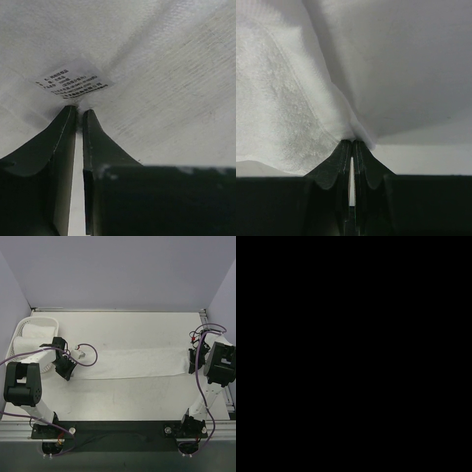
Ignoring left-right and up-down, how far ahead of the fingers along the tool axis is the label at 73,83?
-> 0.9 cm
is it lined up with the label at 73,83 within 4 cm or not
A. No B. Yes
-> B. Yes
